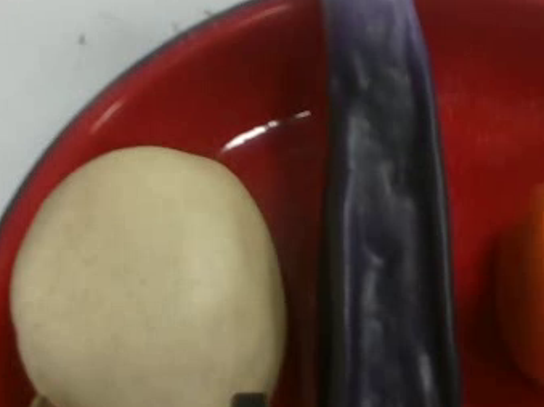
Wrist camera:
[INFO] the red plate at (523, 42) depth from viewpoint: 288 mm.
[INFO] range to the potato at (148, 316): 231 mm.
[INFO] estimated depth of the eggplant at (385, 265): 247 mm.
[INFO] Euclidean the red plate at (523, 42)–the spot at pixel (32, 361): 166 mm.
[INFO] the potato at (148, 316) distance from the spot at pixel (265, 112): 101 mm.
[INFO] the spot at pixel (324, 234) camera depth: 259 mm.
